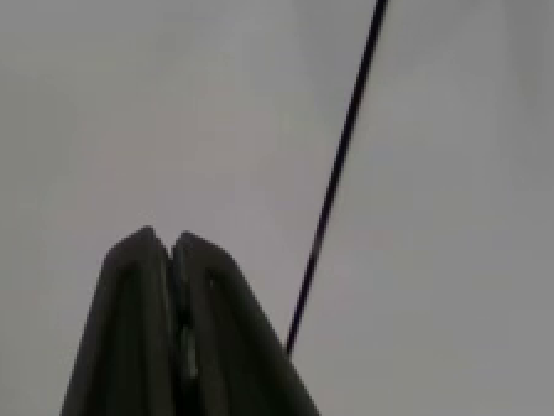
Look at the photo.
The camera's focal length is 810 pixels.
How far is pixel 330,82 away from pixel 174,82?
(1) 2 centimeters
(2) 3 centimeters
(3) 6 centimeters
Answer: (3) 6 centimeters
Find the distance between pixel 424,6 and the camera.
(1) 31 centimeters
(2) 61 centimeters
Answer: (1) 31 centimeters
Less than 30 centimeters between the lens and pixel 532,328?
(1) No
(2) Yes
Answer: (1) No
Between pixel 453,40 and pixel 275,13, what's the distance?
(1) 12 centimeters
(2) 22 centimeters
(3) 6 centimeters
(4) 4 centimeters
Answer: (3) 6 centimeters
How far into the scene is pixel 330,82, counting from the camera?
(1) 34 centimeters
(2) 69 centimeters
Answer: (1) 34 centimeters
